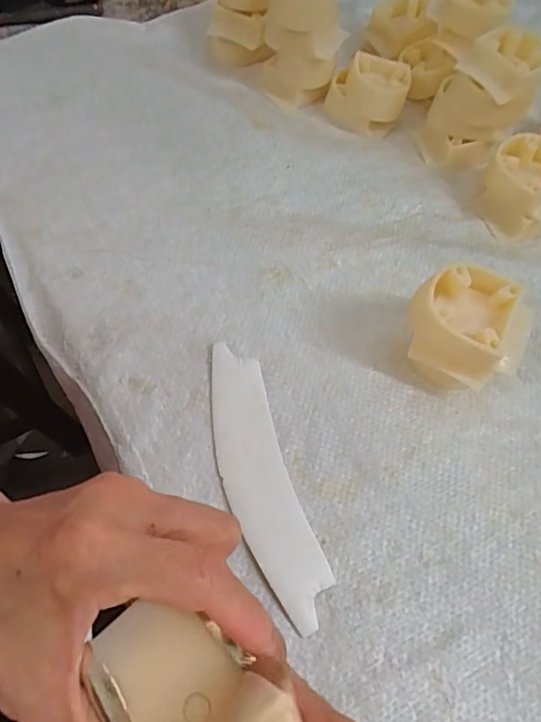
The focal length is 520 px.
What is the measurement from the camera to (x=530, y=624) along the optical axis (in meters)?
0.249

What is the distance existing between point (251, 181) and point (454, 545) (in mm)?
279

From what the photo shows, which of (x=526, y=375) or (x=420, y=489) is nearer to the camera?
(x=420, y=489)

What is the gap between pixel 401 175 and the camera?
398 mm

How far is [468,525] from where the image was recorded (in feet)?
0.892

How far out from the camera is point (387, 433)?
11.63 inches

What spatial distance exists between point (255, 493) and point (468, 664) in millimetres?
126

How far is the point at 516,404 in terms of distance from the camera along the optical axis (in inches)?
12.13

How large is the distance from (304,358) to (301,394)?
2.5 cm

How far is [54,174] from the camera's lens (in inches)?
14.91

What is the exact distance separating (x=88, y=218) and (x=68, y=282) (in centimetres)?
4.9

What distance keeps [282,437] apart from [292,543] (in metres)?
0.057

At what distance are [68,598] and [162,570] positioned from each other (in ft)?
0.098

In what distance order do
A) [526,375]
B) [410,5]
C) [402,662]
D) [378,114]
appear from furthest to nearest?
[410,5], [378,114], [526,375], [402,662]

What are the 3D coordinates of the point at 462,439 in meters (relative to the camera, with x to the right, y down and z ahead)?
(0.108, 0.044, 0.294)

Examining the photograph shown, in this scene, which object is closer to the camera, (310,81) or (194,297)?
(194,297)

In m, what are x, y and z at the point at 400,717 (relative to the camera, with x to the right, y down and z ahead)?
(0.057, 0.156, 0.227)

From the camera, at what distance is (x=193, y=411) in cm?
29.7

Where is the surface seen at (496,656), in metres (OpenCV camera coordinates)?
(0.105, 0.138, 0.242)

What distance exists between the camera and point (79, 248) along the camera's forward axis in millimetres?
343

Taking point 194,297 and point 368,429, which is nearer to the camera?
point 368,429

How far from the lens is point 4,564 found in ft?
0.544

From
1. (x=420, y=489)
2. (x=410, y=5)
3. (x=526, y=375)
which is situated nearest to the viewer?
(x=420, y=489)
